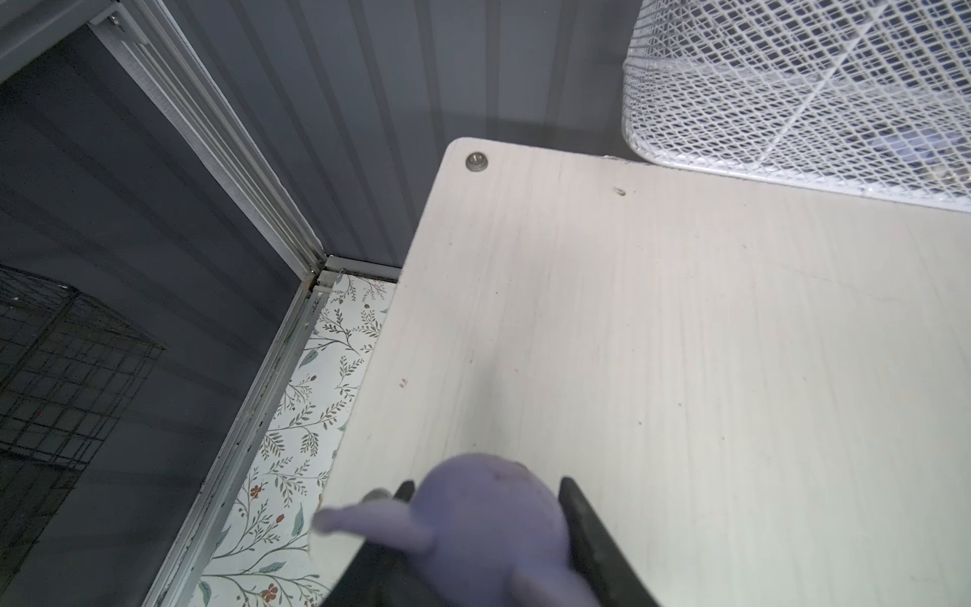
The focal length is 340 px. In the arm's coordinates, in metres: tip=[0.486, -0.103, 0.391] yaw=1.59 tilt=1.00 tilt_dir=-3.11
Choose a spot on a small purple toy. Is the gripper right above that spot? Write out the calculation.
Small purple toy: pixel (480, 534)
Where the gripper would land: (483, 500)
Offset right in the image ≈ 0.000 m
Offset up in the image ≈ -0.007 m
Image right, in the arm's axes = (cos(yaw), sin(yaw)) = (cos(1.59), sin(1.59)) = (-0.019, 1.000)
Image up, in the arm's axes = (-sin(yaw), cos(yaw)) = (-1.000, -0.019)
Move = offset right × image right + offset up × image up = 0.000 × (-0.019, 1.000) + (-0.007) × (-1.000, -0.019) = (0.007, 0.000) m
Target = tip + move = (0.486, -0.103) + (0.007, 0.000) = (0.493, -0.103) m
Distance to move = √(0.007² + 0.000²) = 0.007 m
Lined up (within 0.02 m)? 0.007 < 0.02, so yes
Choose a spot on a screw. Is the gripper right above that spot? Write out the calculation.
Screw: pixel (477, 161)
Where the gripper would land: (483, 500)
Offset right in the image ≈ -0.003 m
Offset up in the image ≈ 0.156 m
Image right, in the arm's axes = (cos(yaw), sin(yaw)) = (cos(1.59), sin(1.59)) = (-0.019, 1.000)
Image up, in the arm's axes = (-sin(yaw), cos(yaw)) = (-1.000, -0.019)
Move = offset right × image right + offset up × image up = -0.003 × (-0.019, 1.000) + 0.156 × (-1.000, -0.019) = (-0.156, -0.006) m
Target = tip + move = (0.486, -0.103) + (-0.156, -0.006) = (0.330, -0.109) m
Distance to move = √((-0.156)² + (-0.006)²) = 0.156 m
Lined up (within 0.02 m)? 0.156 ≥ 0.02, so no
